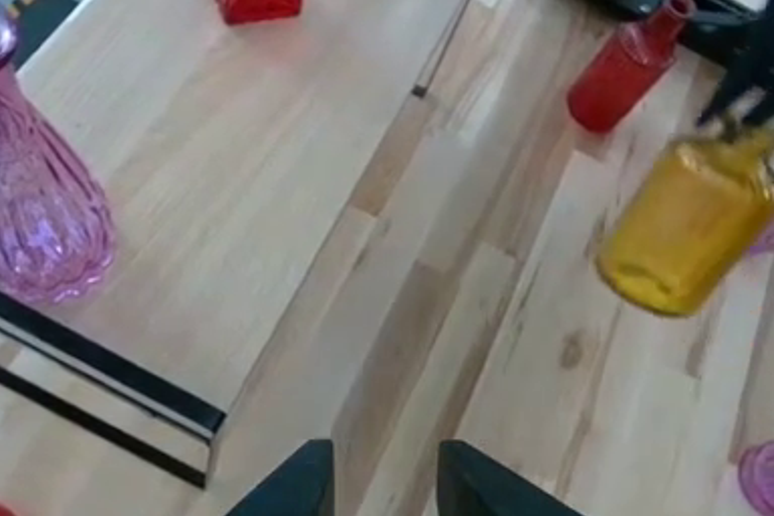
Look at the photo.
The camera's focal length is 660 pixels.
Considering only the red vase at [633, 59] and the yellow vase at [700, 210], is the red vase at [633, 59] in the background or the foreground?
the background
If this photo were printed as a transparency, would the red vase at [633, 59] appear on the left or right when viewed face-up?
right
